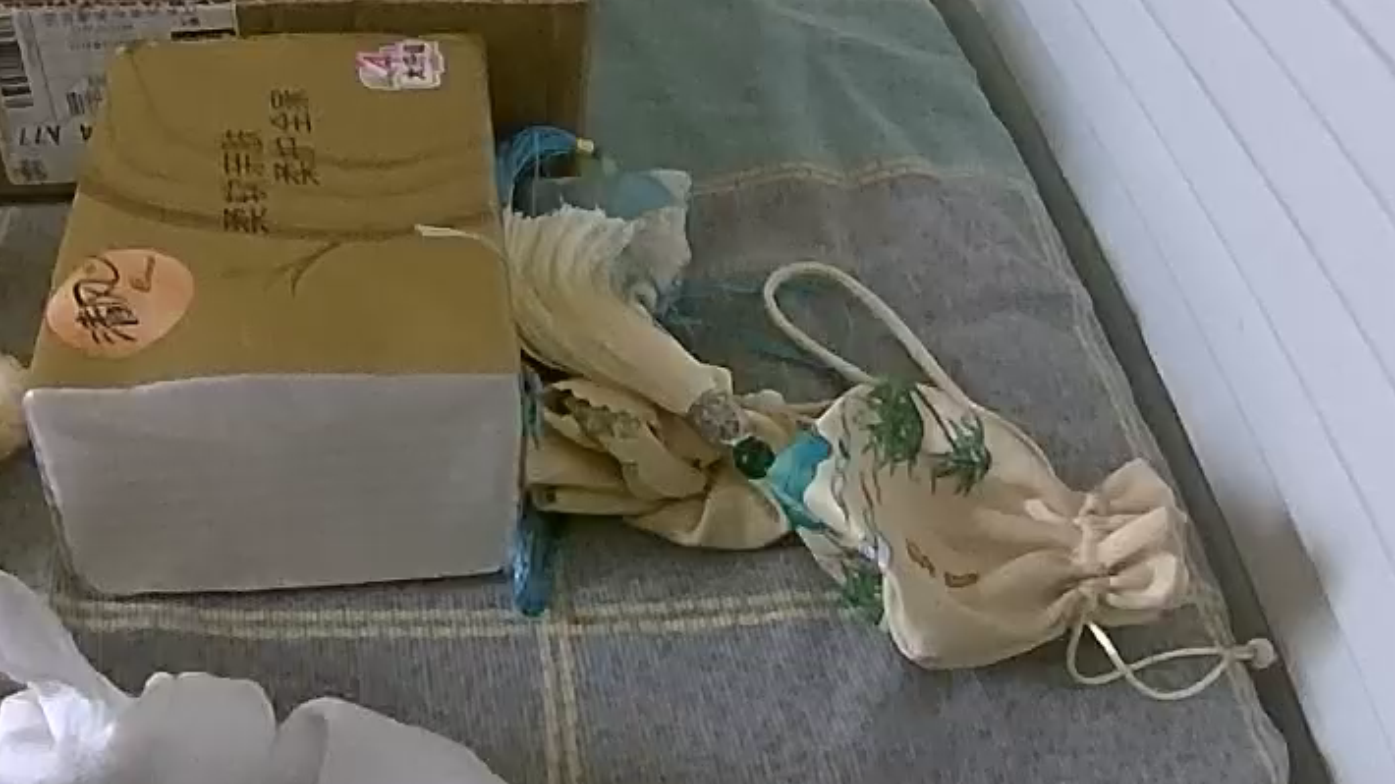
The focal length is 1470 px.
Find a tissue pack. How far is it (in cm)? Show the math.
Location: (279, 327)
Edges: (42, 320), (510, 305)
Size in the image = √((510 - 42)² + (320 - 305)²) = 468 px
Physical size ≈ 9.2 cm
Distance = focal length × physical size / size in the image = 1470 × 9.2 / 468 = 28.9 cm
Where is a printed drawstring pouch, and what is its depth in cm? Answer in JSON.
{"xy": [946, 543], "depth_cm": 29.0}
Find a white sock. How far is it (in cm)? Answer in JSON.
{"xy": [260, 757], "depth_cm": 24.0}
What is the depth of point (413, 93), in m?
0.329
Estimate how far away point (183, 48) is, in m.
0.340
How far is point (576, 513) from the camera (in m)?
0.310
